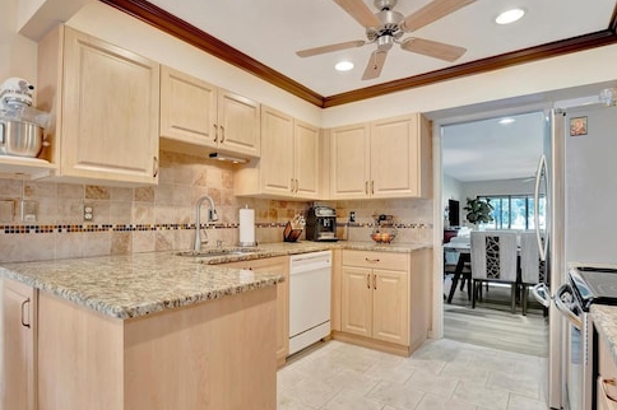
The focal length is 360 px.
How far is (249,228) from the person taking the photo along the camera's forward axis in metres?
3.01

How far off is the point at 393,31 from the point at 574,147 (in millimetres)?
1212

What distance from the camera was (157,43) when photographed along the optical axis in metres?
2.28

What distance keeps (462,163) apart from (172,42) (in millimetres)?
6736

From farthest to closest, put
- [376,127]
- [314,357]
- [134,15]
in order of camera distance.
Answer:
1. [376,127]
2. [314,357]
3. [134,15]

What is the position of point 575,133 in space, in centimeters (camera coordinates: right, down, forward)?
(149, -40, 210)

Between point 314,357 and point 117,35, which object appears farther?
point 314,357

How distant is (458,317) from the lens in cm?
424

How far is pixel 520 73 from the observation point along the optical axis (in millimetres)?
2928

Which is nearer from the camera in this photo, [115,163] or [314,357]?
[115,163]

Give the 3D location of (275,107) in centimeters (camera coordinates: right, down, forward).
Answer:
(-30, -89, 331)

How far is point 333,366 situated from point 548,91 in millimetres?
2668

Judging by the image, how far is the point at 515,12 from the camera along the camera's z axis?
2.32m

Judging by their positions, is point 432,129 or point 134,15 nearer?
point 134,15

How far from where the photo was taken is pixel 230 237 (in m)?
3.08

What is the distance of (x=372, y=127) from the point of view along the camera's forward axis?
3565mm

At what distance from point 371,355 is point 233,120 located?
224 centimetres

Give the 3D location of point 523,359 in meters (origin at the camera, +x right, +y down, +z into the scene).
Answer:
(1.76, 1.27, 2.99)

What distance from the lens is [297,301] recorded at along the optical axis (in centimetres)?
288

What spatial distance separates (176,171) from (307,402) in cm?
185

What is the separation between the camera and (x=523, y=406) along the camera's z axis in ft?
7.31

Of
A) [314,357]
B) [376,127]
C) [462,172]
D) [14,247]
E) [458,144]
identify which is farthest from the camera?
[462,172]

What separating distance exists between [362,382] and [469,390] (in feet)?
2.32
